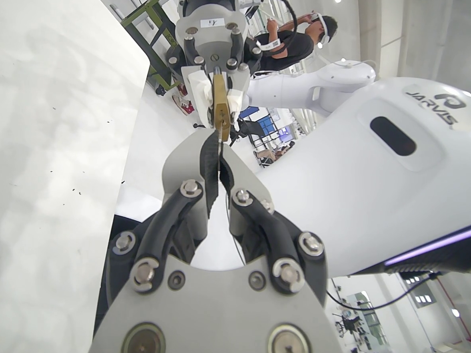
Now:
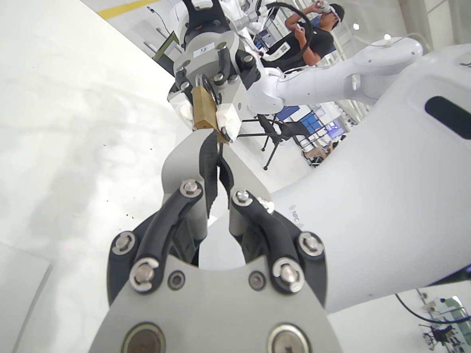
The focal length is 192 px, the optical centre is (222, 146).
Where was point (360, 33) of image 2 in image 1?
[321, 52]
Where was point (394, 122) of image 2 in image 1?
[344, 133]
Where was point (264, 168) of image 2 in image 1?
hidden
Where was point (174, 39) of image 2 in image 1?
[146, 10]
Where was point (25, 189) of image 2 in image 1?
out of view
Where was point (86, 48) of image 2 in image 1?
out of view
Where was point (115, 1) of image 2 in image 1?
out of view
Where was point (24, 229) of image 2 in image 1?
out of view
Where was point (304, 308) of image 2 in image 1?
on the gripper
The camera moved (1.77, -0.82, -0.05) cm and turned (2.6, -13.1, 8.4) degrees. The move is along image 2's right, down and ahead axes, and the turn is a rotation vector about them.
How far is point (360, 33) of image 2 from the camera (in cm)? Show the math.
Match in image 1: (321, 52)
Lens distortion: too large to triangulate
Estimated depth ≈ 471.9 cm
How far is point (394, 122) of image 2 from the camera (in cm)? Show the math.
Match in image 1: (344, 133)
Lens distortion: too large to triangulate
Estimated depth ≈ 24.2 cm
